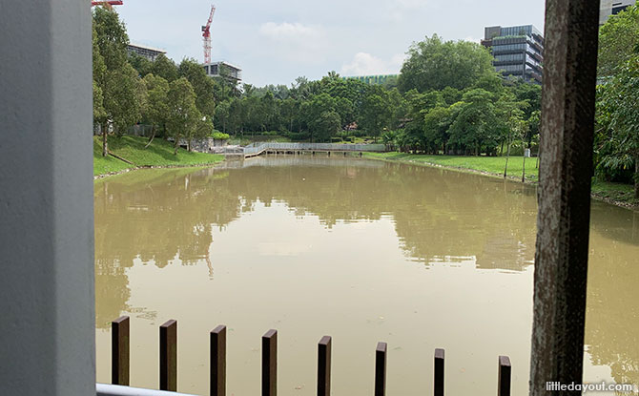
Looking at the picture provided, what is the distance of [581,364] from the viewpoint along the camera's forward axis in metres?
1.11

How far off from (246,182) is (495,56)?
62.9m

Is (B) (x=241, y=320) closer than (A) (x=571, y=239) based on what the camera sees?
No

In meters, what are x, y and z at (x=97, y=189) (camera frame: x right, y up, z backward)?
(-6.88, 0.27, -16.14)

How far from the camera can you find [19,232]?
3.51 ft

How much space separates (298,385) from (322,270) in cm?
320

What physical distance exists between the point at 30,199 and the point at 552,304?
1.12 metres

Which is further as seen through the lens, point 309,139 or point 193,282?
point 309,139

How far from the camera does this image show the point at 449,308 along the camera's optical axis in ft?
17.3

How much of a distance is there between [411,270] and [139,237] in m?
4.78

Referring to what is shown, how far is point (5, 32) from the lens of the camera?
41.3 inches

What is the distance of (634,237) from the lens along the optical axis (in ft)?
30.3

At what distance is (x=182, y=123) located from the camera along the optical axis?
96.4 ft

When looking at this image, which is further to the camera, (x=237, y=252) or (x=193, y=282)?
(x=237, y=252)

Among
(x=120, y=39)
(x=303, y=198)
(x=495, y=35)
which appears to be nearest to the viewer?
(x=303, y=198)

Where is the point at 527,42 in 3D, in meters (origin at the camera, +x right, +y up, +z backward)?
(27.86, 20.78, -69.56)

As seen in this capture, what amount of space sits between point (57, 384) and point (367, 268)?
599cm

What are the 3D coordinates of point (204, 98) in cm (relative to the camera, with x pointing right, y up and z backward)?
(-775, 669, -3509)

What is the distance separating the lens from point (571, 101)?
3.46 feet

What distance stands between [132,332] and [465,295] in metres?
3.47

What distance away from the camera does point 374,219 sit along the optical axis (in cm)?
1120

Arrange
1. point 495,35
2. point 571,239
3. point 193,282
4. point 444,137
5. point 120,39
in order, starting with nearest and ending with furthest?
point 571,239, point 193,282, point 120,39, point 444,137, point 495,35

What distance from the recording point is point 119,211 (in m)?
11.7
